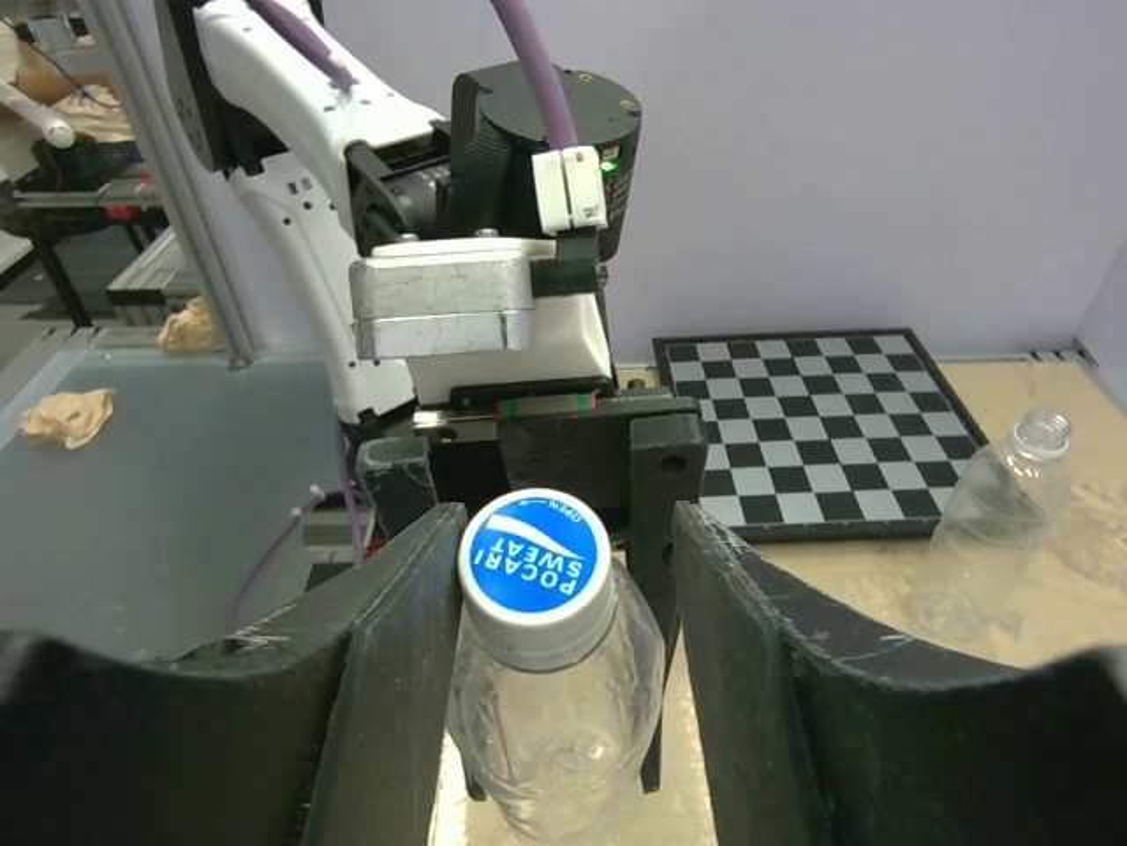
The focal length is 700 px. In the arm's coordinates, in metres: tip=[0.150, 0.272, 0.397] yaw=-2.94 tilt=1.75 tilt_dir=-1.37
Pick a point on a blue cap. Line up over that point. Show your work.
Blue cap: at (534, 559)
Where the gripper would land: below the image
Error right in the image ≈ -0.006 m
Error up in the image ≈ -0.020 m, ignoring height (the point only appears above the landing spot because of the viewpoint)
Image right, in the arm's axes = (cos(yaw), sin(yaw)) = (cos(-2.94), sin(-2.94)) = (-0.980, -0.200)
Image up, in the arm's axes = (-sin(yaw), cos(yaw)) = (0.200, -0.980)
Move = error right × image right + error up × image up = -0.006 × (-0.980, -0.200) + (-0.020) × (0.200, -0.980) = (0.002, 0.021) m
New position = tip + move = (0.150, 0.272) + (0.002, 0.021) = (0.152, 0.293) m
Length of the move = √(0.002² + 0.021²) = 0.021 m
Lined up before moving (within 0.02 m)? 0.021 ≥ 0.02, so no
